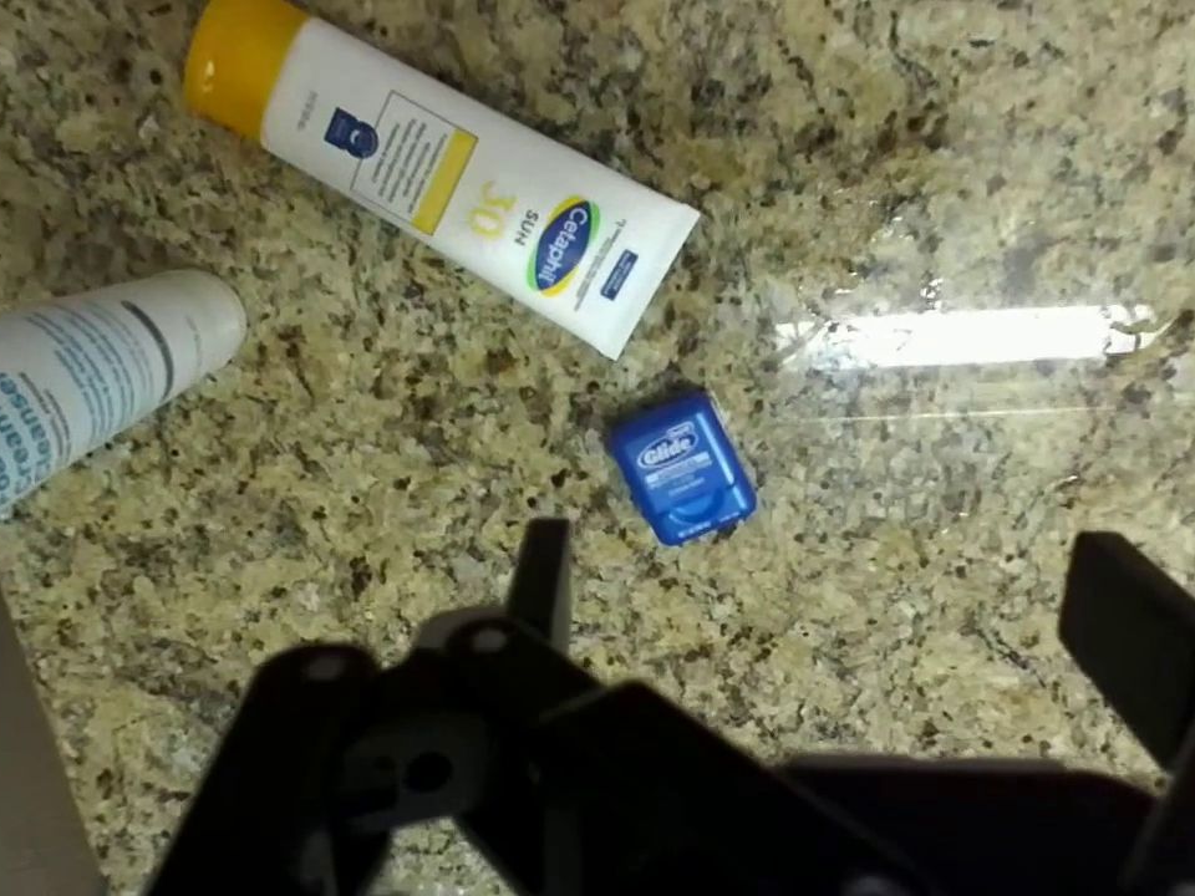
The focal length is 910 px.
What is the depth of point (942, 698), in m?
0.38
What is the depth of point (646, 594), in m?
0.37
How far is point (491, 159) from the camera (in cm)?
29.7
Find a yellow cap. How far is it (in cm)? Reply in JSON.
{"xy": [240, 65], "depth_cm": 27.9}
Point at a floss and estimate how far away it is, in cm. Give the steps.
Location: (684, 468)
Opposite edges: (651, 404), (710, 531)
Size in the image = √((710 - 651)² + (531 - 404)²) = 140 px
Real size ≈ 5.2 cm
Depth = focal length · real size / size in the image = 910 · 5.2 / 140 = 33.8 cm
